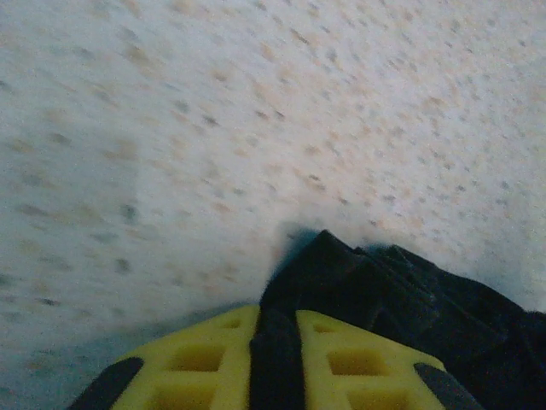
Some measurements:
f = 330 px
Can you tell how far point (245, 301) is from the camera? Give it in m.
0.092
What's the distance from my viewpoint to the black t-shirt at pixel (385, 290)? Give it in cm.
10.5
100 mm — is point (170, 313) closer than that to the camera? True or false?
True
